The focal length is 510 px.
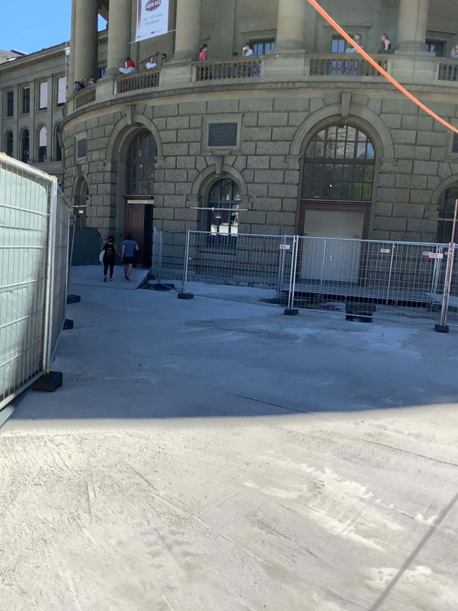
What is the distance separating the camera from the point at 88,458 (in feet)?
11.0

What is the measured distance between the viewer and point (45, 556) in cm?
230

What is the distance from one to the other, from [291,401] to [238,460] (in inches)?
59.2

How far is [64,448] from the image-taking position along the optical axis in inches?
137

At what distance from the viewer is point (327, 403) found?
492cm

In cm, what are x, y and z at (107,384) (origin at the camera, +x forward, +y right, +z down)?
(481, -116, 76)

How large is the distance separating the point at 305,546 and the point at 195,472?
37.2 inches

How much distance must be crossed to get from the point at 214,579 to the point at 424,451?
2304mm

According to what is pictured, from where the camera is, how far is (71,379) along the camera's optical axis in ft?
15.8

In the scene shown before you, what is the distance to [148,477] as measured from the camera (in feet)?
10.3

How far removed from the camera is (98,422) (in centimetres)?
405

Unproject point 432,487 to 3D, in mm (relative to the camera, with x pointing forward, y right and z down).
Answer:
(3344, 1332, 1208)

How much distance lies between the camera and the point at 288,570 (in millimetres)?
2365

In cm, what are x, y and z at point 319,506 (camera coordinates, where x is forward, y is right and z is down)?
(297, 53, 119)

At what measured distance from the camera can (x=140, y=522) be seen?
264 cm

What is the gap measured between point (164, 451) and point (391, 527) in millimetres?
1576
